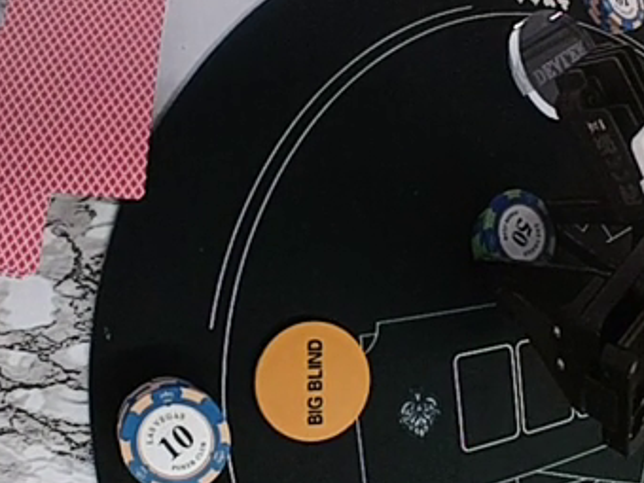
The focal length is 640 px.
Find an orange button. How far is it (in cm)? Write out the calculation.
Position in the image: (311, 374)
Opposite edges: (313, 322), (313, 440)
Apparent span = 440 - 322 = 118 px
True span ≈ 4.8 cm
Distance from the camera = focal length * true span / apparent span = 640 * 4.8 / 118 = 26.0 cm
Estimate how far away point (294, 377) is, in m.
0.249
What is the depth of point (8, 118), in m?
0.208
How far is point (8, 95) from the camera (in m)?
0.209
